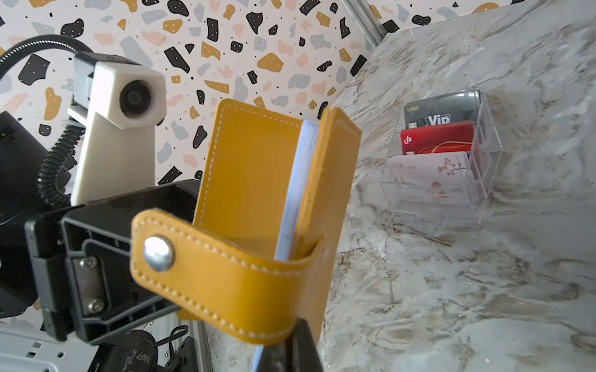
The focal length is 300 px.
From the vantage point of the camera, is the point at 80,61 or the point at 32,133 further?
the point at 32,133

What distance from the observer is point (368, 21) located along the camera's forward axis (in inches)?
28.38

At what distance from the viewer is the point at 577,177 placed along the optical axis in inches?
10.64

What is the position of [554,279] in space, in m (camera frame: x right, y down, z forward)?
(0.198, 0.067, 0.243)

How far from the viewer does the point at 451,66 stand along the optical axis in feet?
1.562

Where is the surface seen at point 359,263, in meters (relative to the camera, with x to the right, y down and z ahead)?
(0.076, 0.089, 0.383)

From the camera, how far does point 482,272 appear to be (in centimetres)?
28.1

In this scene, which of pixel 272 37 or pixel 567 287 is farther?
pixel 272 37

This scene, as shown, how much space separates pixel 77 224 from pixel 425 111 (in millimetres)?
354

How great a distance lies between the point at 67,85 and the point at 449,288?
0.704m

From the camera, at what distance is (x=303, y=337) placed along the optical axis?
87mm

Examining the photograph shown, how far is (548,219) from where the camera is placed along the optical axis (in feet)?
0.880

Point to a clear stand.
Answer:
(485,178)

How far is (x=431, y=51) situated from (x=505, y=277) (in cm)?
41.3

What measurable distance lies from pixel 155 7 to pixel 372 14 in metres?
0.496

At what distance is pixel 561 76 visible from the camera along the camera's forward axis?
33.5 cm

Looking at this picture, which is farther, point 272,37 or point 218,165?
point 272,37

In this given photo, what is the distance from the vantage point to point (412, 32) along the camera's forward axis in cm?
62.6
